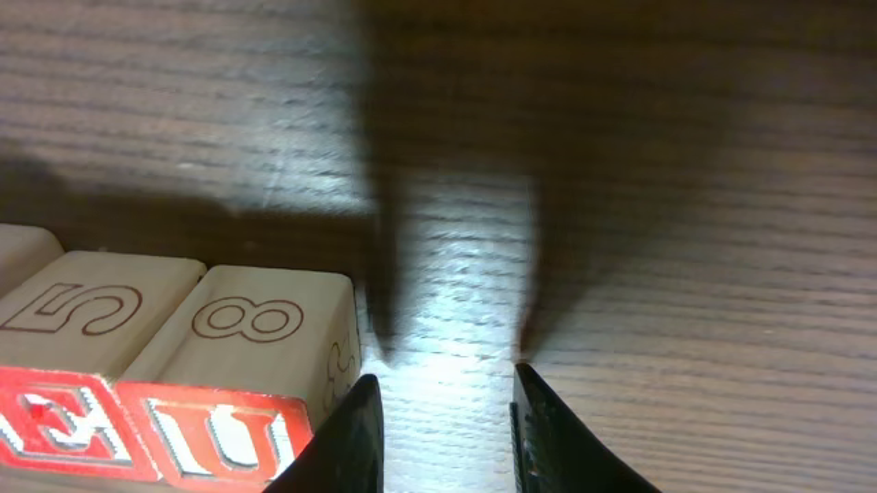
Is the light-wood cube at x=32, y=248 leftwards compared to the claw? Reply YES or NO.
YES
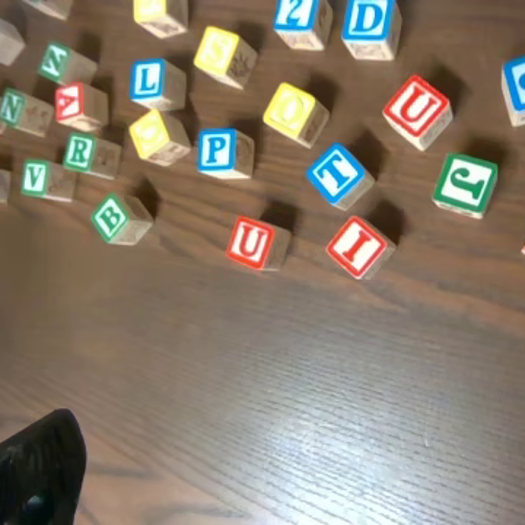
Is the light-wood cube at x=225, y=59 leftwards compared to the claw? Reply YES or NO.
YES
